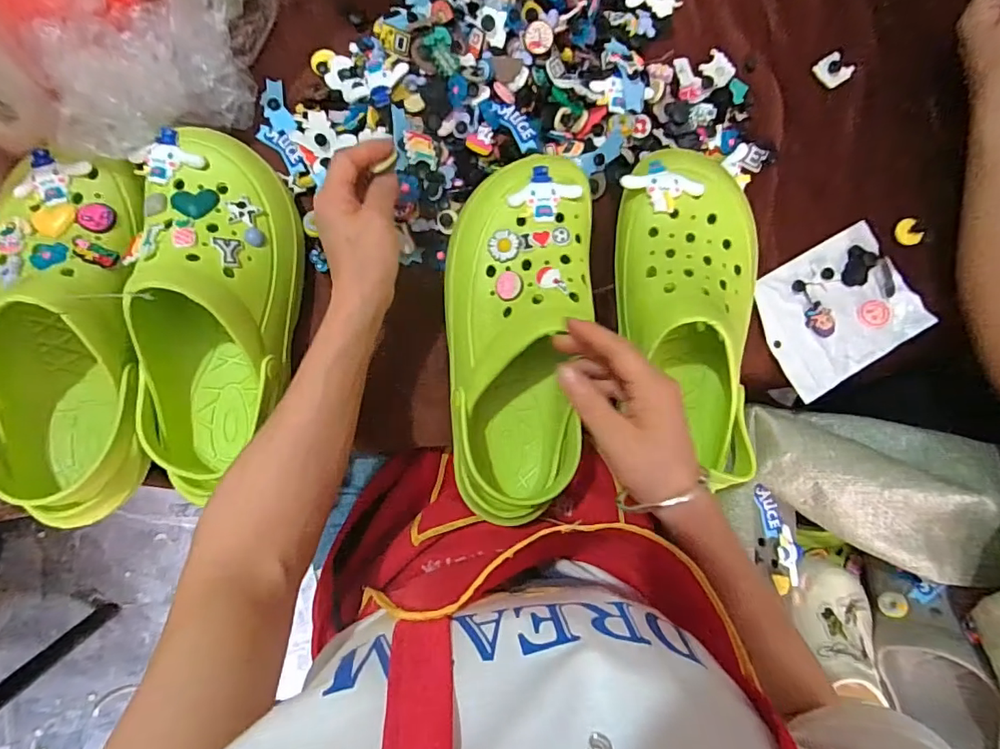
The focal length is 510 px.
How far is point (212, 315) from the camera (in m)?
0.346
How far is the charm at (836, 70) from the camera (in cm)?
49.0
